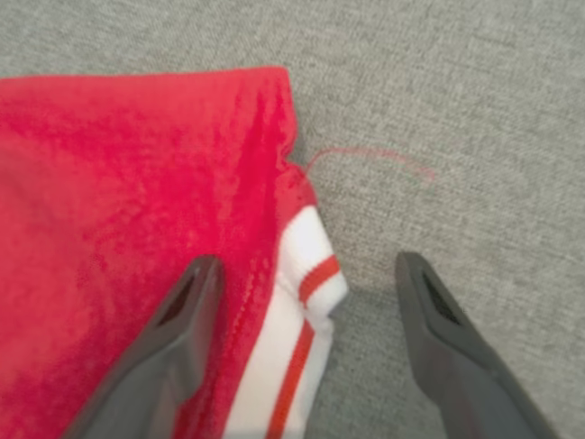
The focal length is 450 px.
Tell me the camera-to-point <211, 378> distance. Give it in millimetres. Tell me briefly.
96 mm.
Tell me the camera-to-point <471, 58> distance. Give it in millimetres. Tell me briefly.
118 mm.
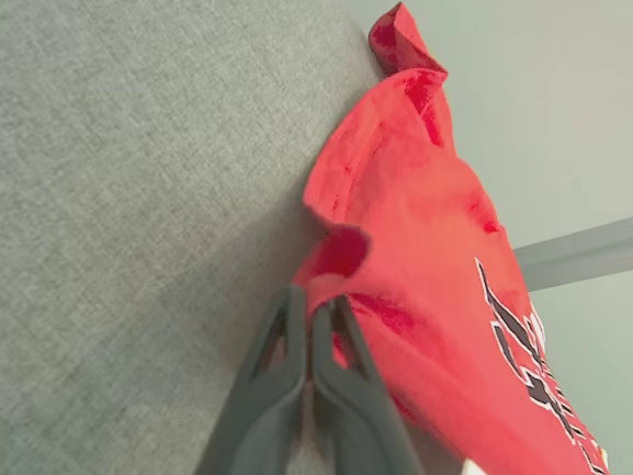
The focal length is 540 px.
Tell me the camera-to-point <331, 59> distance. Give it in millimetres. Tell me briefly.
252 mm.
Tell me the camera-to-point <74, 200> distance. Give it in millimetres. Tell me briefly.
121 mm.
